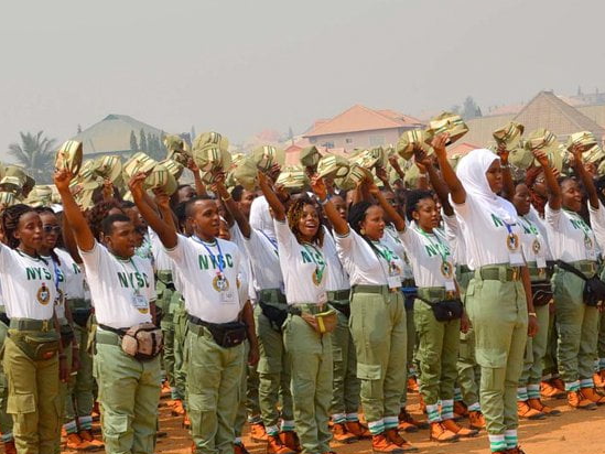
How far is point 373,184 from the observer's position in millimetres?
10086

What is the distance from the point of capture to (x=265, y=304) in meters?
10.2

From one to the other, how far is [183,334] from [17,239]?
198 centimetres

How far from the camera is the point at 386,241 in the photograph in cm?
1055

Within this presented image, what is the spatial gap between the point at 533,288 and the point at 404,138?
3030mm

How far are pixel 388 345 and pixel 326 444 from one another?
1114 millimetres

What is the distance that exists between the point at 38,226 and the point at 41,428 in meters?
1.65

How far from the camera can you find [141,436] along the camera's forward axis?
8.37 metres

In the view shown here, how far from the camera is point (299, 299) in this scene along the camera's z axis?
31.0ft

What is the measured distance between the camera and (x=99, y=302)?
831cm

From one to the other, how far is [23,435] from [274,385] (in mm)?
2491

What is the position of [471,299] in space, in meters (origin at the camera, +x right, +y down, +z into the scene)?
(1.37, 0.59, 8.76)

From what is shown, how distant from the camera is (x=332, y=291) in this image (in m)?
10.6

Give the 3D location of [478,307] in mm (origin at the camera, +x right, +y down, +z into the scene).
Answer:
(1418, 652, 8676)

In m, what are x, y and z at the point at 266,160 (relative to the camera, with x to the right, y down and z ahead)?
(-0.35, -0.64, 10.33)

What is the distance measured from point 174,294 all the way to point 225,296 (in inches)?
121

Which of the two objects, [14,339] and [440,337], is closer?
[14,339]

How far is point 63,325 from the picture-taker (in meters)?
9.91

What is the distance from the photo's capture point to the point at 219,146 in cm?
1002

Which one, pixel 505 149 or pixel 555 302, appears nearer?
pixel 505 149
